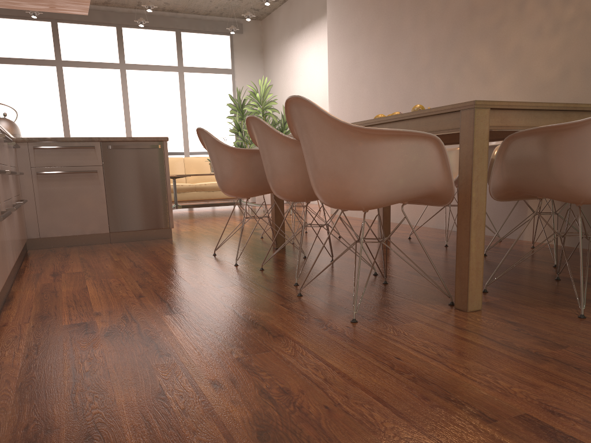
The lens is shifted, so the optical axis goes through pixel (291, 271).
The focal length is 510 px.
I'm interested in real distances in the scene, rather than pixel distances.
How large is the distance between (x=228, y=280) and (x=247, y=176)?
75cm

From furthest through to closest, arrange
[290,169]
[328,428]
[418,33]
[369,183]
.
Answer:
[418,33], [290,169], [369,183], [328,428]

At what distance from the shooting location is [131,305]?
2.31m

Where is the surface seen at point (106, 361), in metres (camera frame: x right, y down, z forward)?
(-0.59, 0.29, 1.63)

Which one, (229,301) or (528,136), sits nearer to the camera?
(528,136)

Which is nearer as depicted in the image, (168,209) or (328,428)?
(328,428)

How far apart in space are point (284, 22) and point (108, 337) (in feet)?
27.4

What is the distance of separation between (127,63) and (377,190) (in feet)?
27.5

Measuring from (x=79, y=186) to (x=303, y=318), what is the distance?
302cm

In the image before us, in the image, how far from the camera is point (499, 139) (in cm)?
298

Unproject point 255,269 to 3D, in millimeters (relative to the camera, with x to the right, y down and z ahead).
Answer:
(-216, -11, 3072)

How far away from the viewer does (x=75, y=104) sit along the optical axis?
8.70 meters

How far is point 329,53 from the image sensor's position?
20.3 ft

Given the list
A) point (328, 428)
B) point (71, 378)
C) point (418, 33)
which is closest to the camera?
point (328, 428)

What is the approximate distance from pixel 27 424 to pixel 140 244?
318cm

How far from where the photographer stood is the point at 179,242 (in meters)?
4.35

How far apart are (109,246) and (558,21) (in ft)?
12.2

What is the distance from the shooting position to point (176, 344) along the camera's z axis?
176cm

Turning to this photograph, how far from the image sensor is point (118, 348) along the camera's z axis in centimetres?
174

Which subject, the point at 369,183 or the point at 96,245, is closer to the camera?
the point at 369,183

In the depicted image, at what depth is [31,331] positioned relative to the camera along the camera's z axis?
1.96 metres

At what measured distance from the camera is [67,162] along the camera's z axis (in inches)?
165

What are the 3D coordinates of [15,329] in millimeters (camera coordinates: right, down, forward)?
(-1090, 229, 2009)
